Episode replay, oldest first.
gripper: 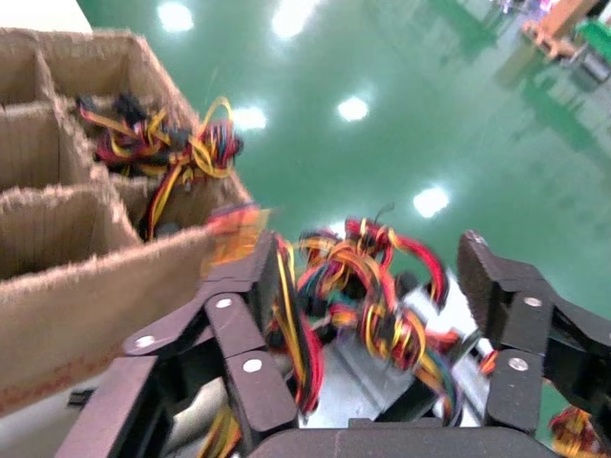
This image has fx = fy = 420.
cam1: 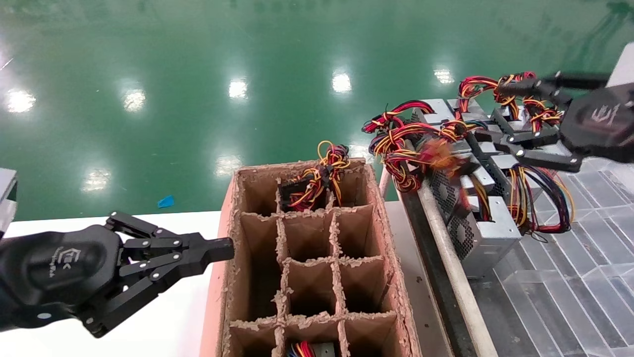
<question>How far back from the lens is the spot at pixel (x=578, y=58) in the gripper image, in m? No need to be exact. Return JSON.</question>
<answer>{"result_m": 4.7}</answer>
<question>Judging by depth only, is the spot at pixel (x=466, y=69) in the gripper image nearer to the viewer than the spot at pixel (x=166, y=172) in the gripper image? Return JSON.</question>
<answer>{"result": false}</answer>
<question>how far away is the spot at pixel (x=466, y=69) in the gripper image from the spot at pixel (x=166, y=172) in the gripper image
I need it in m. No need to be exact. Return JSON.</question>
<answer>{"result_m": 3.7}</answer>
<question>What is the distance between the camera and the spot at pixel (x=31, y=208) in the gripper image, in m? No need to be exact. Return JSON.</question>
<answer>{"result_m": 0.3}</answer>
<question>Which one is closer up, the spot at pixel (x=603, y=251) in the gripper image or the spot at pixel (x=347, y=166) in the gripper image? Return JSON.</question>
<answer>{"result": "spot at pixel (x=347, y=166) in the gripper image"}</answer>
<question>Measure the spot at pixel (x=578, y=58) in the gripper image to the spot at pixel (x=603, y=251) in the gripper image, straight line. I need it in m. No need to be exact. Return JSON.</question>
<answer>{"result_m": 3.3}</answer>
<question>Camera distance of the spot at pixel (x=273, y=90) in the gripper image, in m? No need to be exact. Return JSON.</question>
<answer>{"result_m": 2.2}</answer>
